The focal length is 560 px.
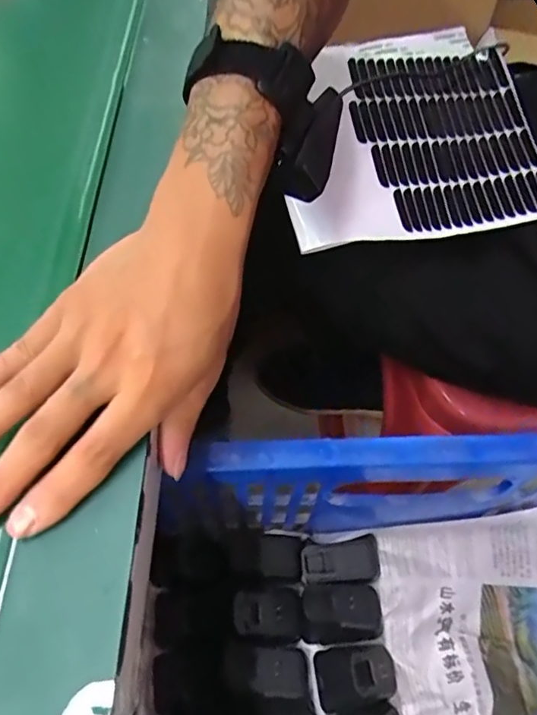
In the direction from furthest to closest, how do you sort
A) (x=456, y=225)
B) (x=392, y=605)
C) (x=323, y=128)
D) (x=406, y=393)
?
1. (x=406, y=393)
2. (x=392, y=605)
3. (x=456, y=225)
4. (x=323, y=128)

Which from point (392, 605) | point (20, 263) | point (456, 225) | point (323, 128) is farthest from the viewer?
point (20, 263)

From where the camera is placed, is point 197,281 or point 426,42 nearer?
point 197,281

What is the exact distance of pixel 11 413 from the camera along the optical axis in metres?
0.259

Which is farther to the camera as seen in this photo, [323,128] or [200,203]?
[323,128]

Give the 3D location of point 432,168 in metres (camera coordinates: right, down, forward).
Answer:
(0.132, -0.152, 0.446)

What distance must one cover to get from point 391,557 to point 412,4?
812 millimetres

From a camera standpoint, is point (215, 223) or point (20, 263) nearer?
point (215, 223)

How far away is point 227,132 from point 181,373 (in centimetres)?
12.7

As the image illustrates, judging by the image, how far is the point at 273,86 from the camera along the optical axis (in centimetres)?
29.3

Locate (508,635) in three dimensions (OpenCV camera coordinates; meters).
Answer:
(0.193, 0.223, 0.468)

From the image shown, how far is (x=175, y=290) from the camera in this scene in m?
0.272

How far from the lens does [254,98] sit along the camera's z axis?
0.290m

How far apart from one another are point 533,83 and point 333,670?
0.545 m

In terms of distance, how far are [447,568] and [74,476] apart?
1.264ft

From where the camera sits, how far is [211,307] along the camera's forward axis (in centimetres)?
27.6

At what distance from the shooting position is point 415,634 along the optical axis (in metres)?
0.500

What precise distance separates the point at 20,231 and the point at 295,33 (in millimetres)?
847

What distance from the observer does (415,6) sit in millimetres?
856

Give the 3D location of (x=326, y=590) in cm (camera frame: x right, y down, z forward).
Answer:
(4.8, 19.5, 48.4)

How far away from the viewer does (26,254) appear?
111.8 cm

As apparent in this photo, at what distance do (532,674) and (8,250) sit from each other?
1077 mm

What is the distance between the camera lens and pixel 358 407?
872 millimetres
